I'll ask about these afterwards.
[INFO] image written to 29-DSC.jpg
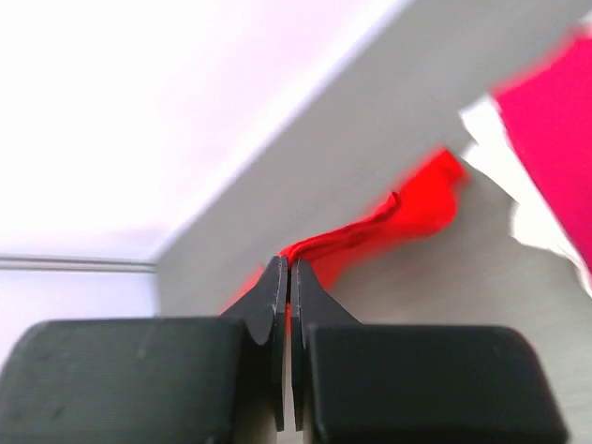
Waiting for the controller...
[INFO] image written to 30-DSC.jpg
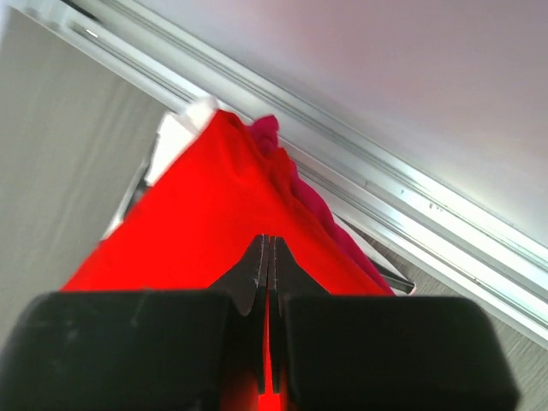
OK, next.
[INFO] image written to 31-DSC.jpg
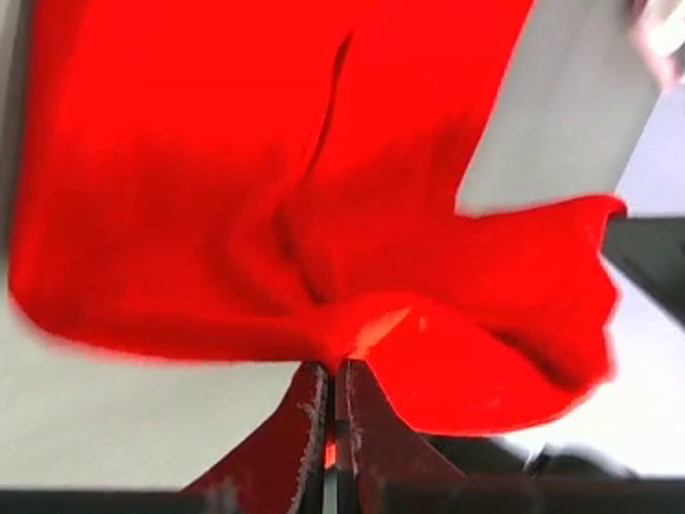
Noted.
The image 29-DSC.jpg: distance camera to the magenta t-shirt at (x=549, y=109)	28.5 centimetres
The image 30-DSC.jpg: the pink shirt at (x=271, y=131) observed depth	23.6 centimetres
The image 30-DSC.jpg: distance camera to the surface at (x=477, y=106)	26.1 centimetres
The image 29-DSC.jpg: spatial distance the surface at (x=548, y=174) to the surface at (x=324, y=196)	30.4 centimetres
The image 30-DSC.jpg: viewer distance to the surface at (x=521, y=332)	26.4 centimetres
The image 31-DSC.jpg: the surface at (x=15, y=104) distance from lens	15.2 centimetres
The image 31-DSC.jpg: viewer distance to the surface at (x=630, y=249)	29.5 centimetres
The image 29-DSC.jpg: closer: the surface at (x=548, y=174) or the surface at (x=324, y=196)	the surface at (x=548, y=174)
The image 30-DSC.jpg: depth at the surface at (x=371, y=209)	29.2 centimetres
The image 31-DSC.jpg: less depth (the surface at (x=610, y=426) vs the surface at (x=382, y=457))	the surface at (x=382, y=457)
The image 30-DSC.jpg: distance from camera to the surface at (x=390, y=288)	23.3 centimetres
